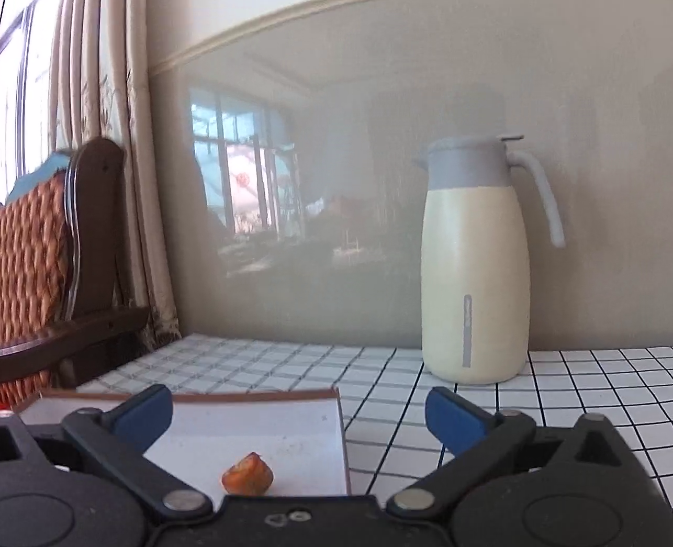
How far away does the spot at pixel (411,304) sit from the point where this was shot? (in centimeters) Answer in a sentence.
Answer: Measured from the camera, the spot at pixel (411,304) is 55 centimeters away.
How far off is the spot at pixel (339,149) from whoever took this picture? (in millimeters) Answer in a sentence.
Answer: Seen from the camera, the spot at pixel (339,149) lies at a depth of 559 millimeters.
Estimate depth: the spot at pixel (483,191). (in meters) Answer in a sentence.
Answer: The estimated depth of the spot at pixel (483,191) from the camera is 0.37 meters.
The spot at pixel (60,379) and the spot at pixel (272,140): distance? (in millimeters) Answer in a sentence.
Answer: Measured in 3D, the distance from the spot at pixel (60,379) to the spot at pixel (272,140) is 537 millimeters.
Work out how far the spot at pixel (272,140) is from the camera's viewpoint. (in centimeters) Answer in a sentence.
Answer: In this image, the depth of the spot at pixel (272,140) is roughly 60 centimeters.
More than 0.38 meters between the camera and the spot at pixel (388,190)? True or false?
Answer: True
